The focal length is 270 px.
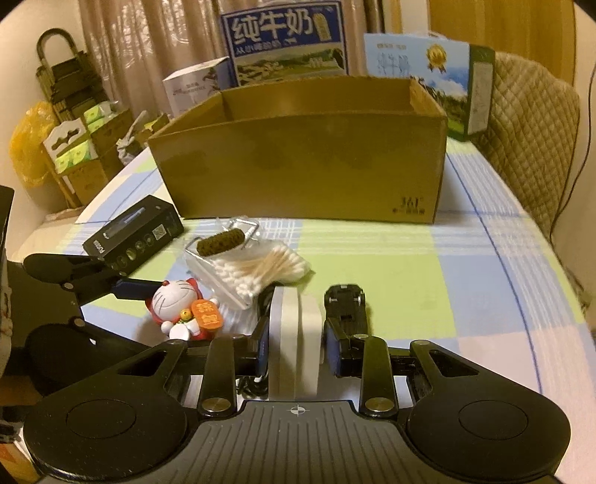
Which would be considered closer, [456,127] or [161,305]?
[161,305]

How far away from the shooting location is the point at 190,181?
31.8 cm

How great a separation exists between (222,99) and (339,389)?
0.47 metres

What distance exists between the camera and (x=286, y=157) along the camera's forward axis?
27.0 centimetres

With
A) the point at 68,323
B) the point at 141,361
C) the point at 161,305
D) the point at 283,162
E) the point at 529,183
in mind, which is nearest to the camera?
the point at 141,361

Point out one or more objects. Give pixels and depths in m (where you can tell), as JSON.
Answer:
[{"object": "white square box", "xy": [294, 335], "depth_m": 0.122}, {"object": "black toy car", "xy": [345, 298], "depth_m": 0.217}, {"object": "open cardboard box", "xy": [298, 164], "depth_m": 0.274}, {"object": "brown ring", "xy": [222, 242]}, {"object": "black carton", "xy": [134, 235], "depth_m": 0.297}]

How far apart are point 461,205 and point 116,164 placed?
1343 millimetres

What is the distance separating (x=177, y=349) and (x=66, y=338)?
0.291 feet

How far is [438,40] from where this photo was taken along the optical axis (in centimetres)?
34.1

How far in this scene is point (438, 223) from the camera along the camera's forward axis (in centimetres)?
29.4

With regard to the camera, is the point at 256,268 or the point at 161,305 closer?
the point at 161,305

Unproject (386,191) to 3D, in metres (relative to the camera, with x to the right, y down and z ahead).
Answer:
(0.093, -0.069, 0.276)

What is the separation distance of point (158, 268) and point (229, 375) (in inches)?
11.00

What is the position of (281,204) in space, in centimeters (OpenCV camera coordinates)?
(-1.9, -6.1, 31.9)

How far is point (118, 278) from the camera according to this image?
190 millimetres

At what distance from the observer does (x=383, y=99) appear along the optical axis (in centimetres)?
37.5

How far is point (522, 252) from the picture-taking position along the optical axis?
241 mm

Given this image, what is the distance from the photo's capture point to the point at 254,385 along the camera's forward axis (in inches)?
7.15
